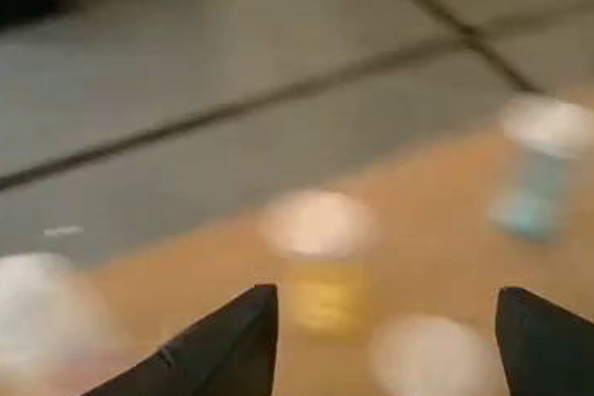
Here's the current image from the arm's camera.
**Question:** Please give the horizontal and the vertical move that line up the jaws with the pale bluish bottle at pixel (555, 132). Answer in millimeters.
**Answer:** 71 mm to the right, 16 mm up

**Question:** Report the distance the pale bluish bottle at pixel (555, 132) lies ahead of the fingertips along the gripper's heading. Answer in millimeters.
**Answer:** 112 mm

